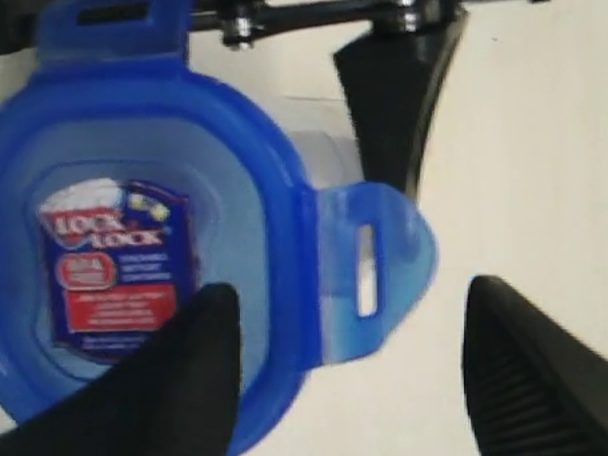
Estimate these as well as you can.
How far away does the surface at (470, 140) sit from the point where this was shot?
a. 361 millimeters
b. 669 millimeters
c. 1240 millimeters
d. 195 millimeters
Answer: a
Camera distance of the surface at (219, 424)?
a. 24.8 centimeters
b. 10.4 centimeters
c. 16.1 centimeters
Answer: b
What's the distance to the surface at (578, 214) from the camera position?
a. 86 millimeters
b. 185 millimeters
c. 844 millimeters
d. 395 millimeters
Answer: d
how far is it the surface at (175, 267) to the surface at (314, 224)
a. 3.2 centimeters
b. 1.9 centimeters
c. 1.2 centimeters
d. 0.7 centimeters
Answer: a
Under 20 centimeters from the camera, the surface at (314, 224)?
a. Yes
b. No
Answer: a
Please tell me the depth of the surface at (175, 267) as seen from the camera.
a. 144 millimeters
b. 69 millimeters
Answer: a
